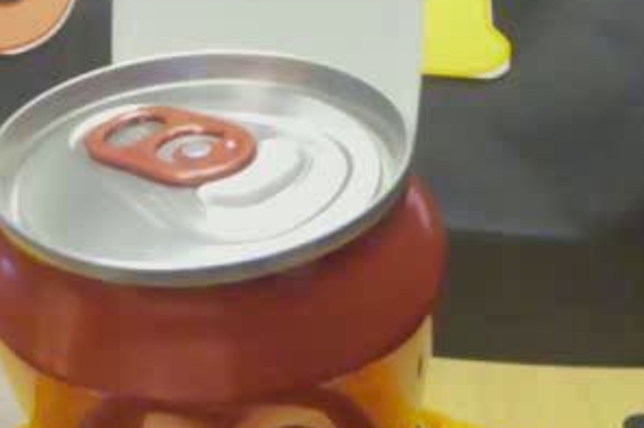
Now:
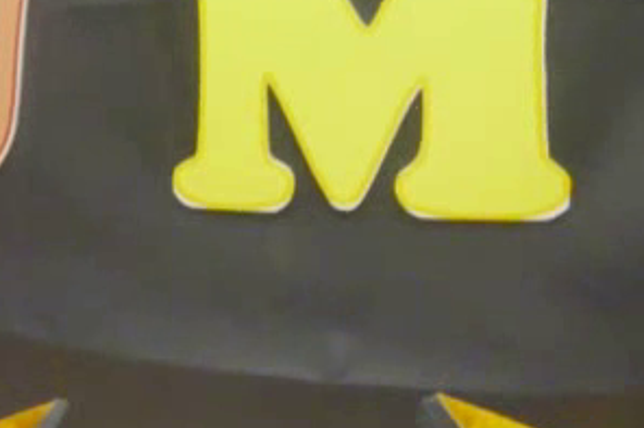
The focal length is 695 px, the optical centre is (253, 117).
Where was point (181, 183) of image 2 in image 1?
hidden
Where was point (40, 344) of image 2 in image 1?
hidden
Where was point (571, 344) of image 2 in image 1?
[508, 186]
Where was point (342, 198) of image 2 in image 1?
hidden
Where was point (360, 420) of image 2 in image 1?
hidden
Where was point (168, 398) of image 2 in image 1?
hidden
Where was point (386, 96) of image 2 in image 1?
out of view
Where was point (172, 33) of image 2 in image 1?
out of view
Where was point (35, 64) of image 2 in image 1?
out of view
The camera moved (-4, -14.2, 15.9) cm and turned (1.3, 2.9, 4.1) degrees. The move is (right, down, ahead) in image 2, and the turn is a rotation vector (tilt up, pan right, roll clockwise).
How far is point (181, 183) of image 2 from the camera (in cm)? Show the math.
Same point in image 1: hidden, so can't triangulate
Depth: about 62.6 cm
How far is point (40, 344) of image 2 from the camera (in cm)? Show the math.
Same point in image 1: hidden, so can't triangulate
Depth: about 67.1 cm
